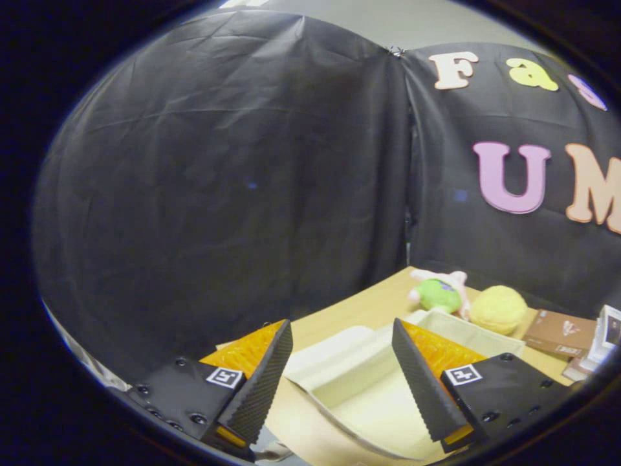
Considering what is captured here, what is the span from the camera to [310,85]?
0.490m

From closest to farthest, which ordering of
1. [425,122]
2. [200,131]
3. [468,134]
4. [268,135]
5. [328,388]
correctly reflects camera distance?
[328,388], [200,131], [268,135], [468,134], [425,122]

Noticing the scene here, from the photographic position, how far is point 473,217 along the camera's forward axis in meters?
0.694

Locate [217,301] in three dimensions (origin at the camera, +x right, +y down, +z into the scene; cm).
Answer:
(-23.8, 18.8, 46.9)

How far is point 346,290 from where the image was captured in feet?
2.281

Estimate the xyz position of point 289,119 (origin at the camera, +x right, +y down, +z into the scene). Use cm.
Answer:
(-6.9, -34.3, 48.7)

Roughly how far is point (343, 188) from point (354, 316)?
1.429 feet

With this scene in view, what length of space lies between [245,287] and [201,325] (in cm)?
17.5

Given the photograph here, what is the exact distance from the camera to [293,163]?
525 millimetres

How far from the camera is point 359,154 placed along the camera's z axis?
65.4 centimetres

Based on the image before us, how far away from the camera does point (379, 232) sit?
2.724ft

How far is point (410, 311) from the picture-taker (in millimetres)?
510

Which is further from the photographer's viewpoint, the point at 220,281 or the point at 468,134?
the point at 468,134

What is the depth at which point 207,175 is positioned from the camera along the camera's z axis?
0.407 metres

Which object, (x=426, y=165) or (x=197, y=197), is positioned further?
(x=426, y=165)

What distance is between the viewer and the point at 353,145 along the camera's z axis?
25.05 inches

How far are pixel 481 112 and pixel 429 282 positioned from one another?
34.38 inches

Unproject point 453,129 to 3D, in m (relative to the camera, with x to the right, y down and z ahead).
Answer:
(0.622, -0.566, 0.694)

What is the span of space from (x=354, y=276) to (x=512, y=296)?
0.514 m

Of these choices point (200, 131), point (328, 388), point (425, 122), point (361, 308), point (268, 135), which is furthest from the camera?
point (425, 122)

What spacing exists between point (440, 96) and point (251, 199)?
104.3 cm

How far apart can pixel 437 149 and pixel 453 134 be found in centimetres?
12.5

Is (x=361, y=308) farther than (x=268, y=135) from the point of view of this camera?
Yes
